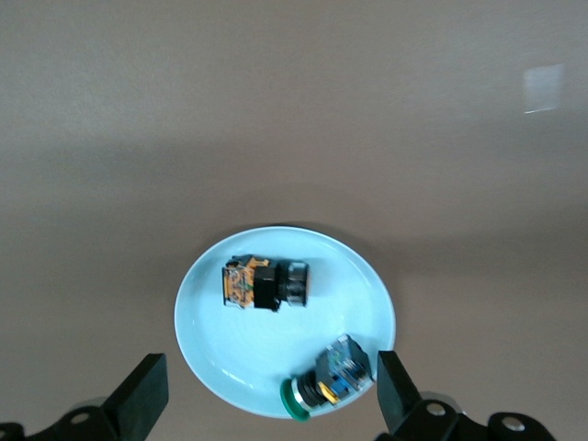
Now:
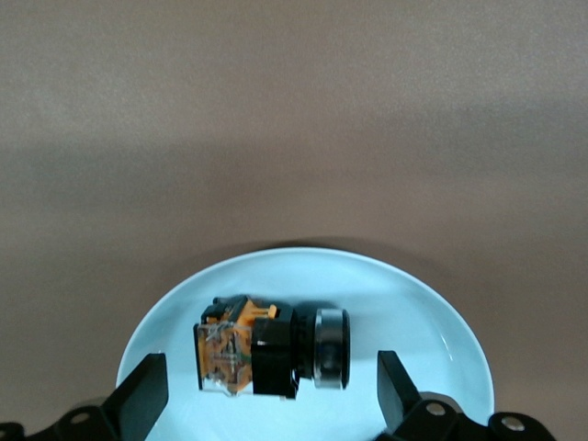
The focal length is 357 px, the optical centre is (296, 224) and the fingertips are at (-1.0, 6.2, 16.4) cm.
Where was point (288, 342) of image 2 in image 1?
[274, 279]
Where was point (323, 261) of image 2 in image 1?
[297, 236]
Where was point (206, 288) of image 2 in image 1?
[228, 249]
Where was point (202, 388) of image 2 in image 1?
[225, 304]
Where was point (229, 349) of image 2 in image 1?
[241, 282]
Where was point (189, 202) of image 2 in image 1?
[219, 199]
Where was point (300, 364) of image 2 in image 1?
[280, 291]
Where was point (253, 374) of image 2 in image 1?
[254, 296]
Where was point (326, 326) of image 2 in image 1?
[296, 272]
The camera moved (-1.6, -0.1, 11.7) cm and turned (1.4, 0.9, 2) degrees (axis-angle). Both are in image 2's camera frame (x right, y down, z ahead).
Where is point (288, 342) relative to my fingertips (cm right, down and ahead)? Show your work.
In image 1: (274, 279)
Lens distortion: small
Without the rotation = (274, 279) rotated by (-1.4, -0.9, -2) degrees = (270, 289)
Shift in y = 289 - 342 = -53 px
Pixels from centre = 289 - 224 = 65 px
Depth = (focal length * move down - pixels from centre * move ahead) / shift = (357 * (-0.1) - 65 * 11.7) / (-53) = (-35.7 - 760.5) / (-53) = -796.2 / (-53) = 15.0 cm
Right of the camera = (x - centre x) * depth / focal length = (288 - 296) * 15.0 / 357 = -0.3 cm
Down from the camera = (y - centre y) * depth / focal length = (342 - 224) * 15.0 / 357 = 5.0 cm
From the fingertips = (right, down, depth) - fingertips = (-0.3, 5.0, 15.0) - (-1.0, 6.2, 16.4) = (0.7, -1.2, -1.4) cm
Between the fingers? maybe
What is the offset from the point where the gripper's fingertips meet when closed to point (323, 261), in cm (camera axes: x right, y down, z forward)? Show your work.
In image 1: (297, 236)
Lens distortion: small
Without the rotation = (297, 236) rotated by (-1.4, -0.9, -2) degrees = (292, 245)
Shift in x = 292 - 323 = -31 px
Pixels from centre = 292 - 296 = -4 px
Depth = (focal length * move right - pixels from centre * move ahead) / shift = (357 * (-1.6) - (-4) * 11.7) / (-31) = (-571.2 - (-46.8)) / (-31) = -524.4 / (-31) = 16.9 cm
Right of the camera = (x - centre x) * depth / focal length = (323 - 296) * 16.9 / 357 = 1.3 cm
Down from the camera = (y - centre y) * depth / focal length = (261 - 224) * 16.9 / 357 = 1.8 cm
From the fingertips = (right, down, depth) - fingertips = (1.3, 1.8, 16.9) - (-1.0, 6.2, 16.4) = (2.3, -4.4, 0.5) cm
Between the fingers? no
